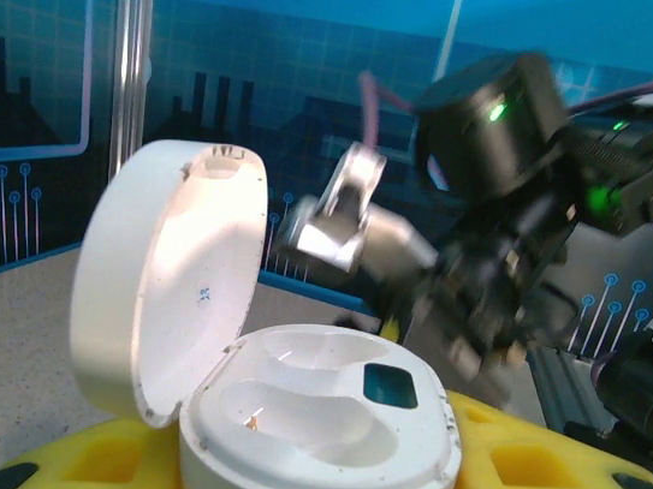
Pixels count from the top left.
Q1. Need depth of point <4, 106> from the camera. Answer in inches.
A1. 23.6 inches from the camera.

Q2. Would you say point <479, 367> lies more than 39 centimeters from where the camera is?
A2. No

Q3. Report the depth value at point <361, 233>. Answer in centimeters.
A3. 23.2 centimeters, roughly.

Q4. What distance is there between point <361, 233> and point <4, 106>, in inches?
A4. Estimated: 23.6 inches.

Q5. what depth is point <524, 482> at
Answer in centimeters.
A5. 6.9 centimeters from the camera.

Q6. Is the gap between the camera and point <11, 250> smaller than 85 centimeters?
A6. Yes

